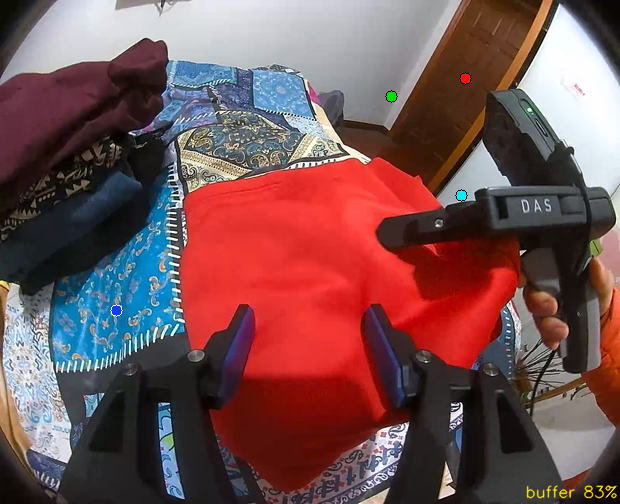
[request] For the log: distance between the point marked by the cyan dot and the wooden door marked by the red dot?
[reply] ~1122 mm
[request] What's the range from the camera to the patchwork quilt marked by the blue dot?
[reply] ~179 mm
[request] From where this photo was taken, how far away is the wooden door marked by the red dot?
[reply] ~1196 mm
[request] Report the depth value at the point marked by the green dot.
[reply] ~1748 mm
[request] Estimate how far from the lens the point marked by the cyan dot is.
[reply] ~1110 mm
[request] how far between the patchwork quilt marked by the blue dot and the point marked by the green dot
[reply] ~2353 mm
